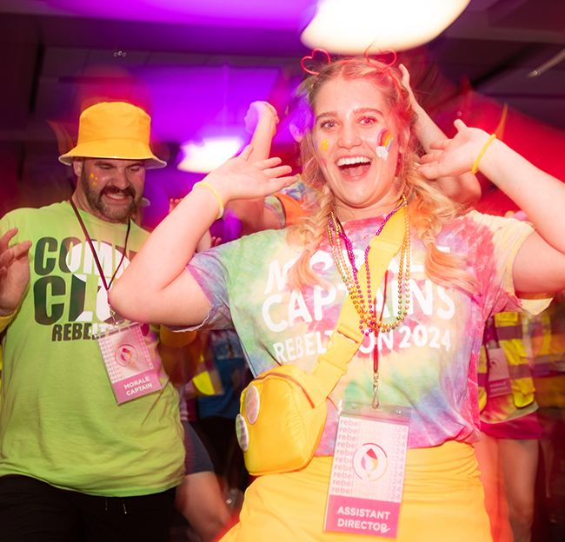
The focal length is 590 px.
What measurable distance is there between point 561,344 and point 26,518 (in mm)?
2913

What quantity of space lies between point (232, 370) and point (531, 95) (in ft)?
16.4

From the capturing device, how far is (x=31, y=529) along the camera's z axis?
1.92 meters

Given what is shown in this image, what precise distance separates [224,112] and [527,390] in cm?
497

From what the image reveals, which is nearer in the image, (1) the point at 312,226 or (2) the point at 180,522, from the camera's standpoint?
(1) the point at 312,226

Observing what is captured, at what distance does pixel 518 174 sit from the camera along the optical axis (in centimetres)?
133

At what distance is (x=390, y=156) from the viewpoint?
63.0 inches

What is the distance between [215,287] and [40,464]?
107cm

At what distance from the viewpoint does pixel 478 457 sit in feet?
9.18

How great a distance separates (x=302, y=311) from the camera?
142 cm

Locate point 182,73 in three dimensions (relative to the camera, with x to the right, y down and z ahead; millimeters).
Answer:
(-1005, -1979, 5914)

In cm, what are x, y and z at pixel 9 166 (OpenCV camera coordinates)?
(-332, -127, 718)

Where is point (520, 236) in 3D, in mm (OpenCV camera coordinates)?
(548, -79, 1363)

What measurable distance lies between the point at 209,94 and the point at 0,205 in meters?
2.44

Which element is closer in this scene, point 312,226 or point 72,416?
point 312,226

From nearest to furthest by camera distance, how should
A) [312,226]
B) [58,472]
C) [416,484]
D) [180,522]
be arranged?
1. [416,484]
2. [312,226]
3. [58,472]
4. [180,522]

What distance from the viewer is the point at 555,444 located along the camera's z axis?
13.4ft

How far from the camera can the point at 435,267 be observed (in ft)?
4.55

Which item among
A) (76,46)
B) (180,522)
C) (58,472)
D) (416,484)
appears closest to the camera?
(416,484)

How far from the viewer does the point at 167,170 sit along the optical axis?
9758 mm

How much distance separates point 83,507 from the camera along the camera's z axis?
2.14m

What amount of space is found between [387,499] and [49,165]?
306 inches

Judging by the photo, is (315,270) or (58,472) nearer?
(315,270)
